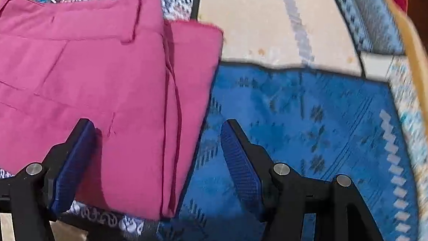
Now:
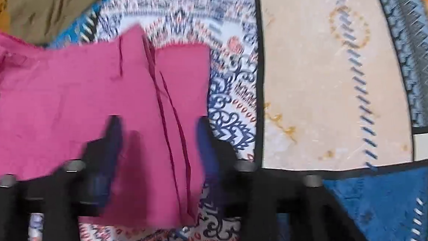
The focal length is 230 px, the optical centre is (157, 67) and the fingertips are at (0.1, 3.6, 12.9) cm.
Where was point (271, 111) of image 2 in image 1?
[202, 20]
